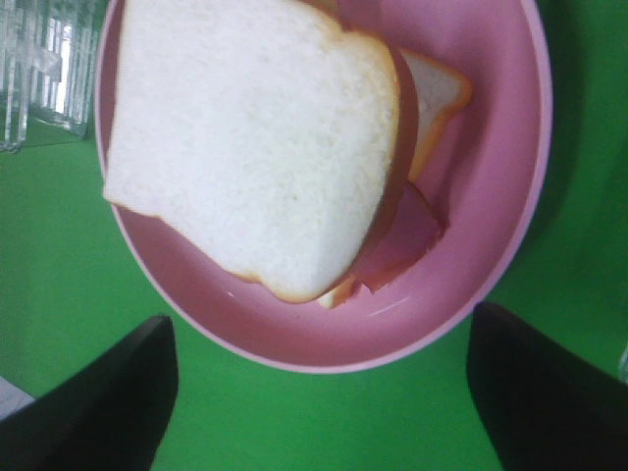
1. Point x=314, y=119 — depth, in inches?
I'd estimate 6.5 in.
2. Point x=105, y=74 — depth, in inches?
I'd estimate 10.1 in.
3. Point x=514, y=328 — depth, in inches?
I'd estimate 4.1 in.
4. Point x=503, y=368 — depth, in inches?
I'd estimate 3.9 in.
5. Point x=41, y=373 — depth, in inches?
I'd estimate 14.6 in.
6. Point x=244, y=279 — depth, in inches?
I'd estimate 7.5 in.
